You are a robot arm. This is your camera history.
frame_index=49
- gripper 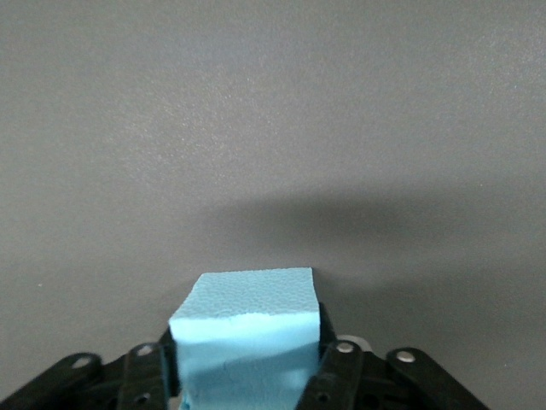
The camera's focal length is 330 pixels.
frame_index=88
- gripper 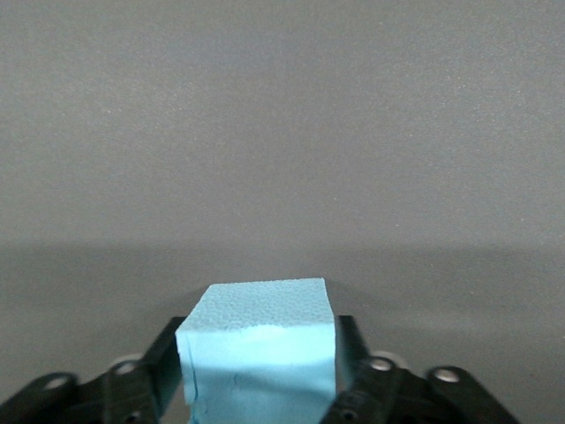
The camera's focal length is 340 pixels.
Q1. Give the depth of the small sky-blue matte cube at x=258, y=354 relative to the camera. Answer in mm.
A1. 129

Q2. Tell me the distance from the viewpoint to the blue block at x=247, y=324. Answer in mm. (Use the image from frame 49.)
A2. 123

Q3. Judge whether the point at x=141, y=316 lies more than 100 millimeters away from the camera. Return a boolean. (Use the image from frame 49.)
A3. True

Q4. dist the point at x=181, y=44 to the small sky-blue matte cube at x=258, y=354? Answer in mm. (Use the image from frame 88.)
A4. 145

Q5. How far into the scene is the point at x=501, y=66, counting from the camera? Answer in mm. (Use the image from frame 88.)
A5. 164

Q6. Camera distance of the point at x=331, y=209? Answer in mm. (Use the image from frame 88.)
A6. 169

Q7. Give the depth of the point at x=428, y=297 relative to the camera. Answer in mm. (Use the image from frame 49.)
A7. 170

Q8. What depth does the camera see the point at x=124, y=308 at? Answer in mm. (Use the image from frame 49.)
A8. 177

